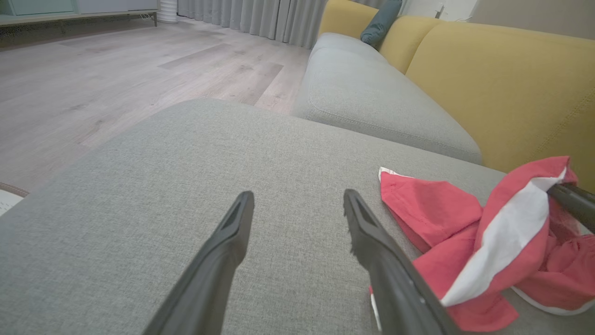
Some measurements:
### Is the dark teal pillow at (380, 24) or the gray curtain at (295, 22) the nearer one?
dark teal pillow

